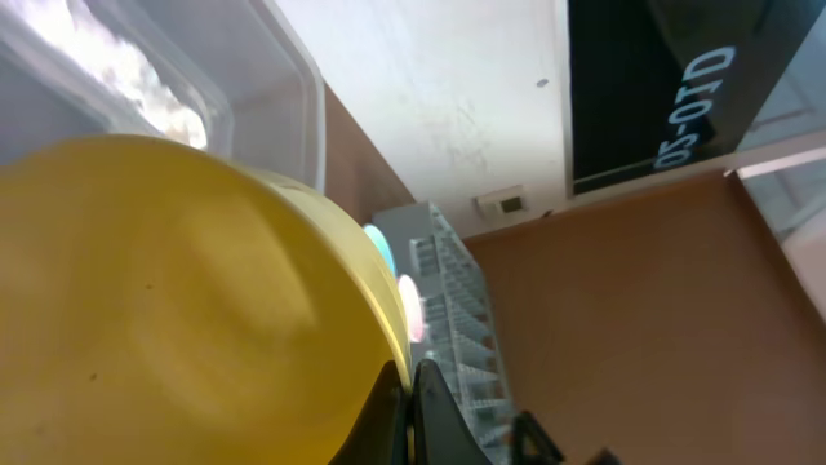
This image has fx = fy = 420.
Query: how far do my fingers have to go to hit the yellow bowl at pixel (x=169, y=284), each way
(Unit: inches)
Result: Left by 2.9 inches, up by 0.1 inches, forward by 1.5 inches.
